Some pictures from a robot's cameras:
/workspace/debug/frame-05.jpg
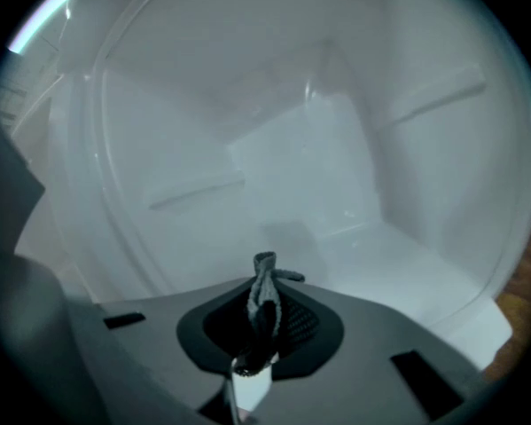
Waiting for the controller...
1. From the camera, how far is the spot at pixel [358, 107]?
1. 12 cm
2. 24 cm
1
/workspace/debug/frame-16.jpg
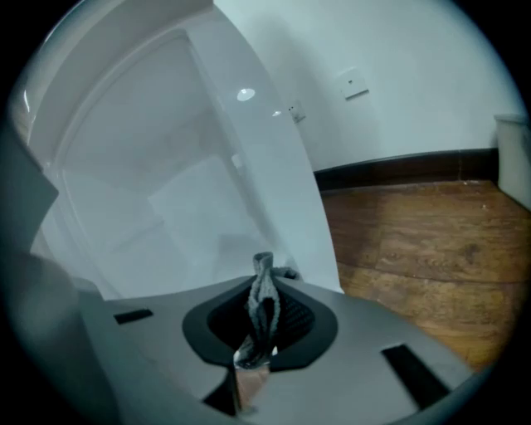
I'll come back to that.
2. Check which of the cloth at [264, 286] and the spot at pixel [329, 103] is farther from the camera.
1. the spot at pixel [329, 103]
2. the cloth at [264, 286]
1
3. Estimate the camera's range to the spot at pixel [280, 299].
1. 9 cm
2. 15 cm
1
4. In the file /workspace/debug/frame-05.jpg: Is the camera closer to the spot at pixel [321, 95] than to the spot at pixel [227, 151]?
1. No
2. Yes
2
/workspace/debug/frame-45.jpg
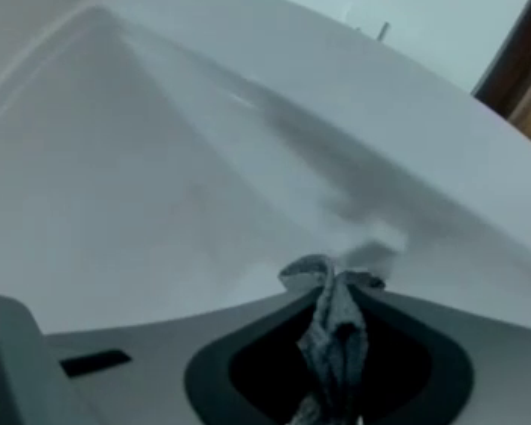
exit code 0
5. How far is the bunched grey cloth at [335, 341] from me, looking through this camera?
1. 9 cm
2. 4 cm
1
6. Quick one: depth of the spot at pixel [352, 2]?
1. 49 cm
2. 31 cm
2
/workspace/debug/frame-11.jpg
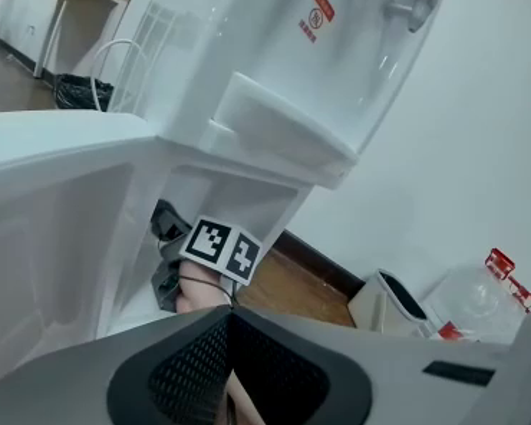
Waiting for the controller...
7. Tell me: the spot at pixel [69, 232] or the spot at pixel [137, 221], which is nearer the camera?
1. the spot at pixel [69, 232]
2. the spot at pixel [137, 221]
1
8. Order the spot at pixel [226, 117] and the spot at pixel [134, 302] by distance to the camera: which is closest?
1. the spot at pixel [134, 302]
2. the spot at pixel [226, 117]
2
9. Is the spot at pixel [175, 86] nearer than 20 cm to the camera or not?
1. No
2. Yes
2
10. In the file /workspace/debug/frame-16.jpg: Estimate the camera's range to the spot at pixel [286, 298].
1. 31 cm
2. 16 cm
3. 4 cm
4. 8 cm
4
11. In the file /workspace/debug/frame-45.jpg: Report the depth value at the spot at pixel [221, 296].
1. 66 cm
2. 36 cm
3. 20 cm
3
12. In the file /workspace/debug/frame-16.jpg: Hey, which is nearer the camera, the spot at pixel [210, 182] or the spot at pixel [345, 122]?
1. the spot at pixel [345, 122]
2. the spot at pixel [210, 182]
2
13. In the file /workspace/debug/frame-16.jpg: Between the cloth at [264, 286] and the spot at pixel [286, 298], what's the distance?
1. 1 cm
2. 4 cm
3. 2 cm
3
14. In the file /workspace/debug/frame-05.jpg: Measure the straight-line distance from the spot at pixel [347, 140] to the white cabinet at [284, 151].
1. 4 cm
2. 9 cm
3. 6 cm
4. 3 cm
2
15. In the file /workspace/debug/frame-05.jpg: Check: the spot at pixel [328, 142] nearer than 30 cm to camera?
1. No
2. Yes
2
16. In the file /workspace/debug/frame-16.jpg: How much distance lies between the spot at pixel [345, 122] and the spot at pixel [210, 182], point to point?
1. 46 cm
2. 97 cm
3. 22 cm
1
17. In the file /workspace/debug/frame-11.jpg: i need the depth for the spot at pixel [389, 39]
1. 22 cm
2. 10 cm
1
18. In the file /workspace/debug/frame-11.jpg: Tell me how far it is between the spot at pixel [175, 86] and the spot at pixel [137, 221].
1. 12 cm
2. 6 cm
1
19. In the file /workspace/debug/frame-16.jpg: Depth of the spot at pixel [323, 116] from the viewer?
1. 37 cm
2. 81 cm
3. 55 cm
1
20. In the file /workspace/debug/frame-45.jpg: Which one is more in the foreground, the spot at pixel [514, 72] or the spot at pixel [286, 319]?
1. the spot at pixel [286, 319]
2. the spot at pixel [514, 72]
1
